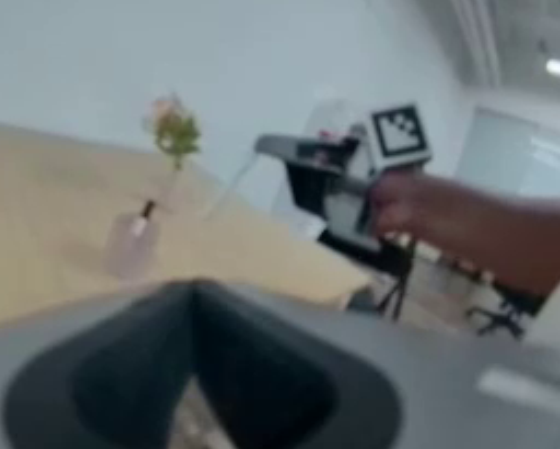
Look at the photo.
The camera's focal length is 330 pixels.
point (208, 84) distance from lens ... 143.6 centimetres
point (68, 110) distance from lens ... 101.0 centimetres
point (219, 235) distance from lens ... 87.8 centimetres
point (427, 318) distance from lens ... 321.0 centimetres
point (377, 128) distance from lens ... 34.8 centimetres
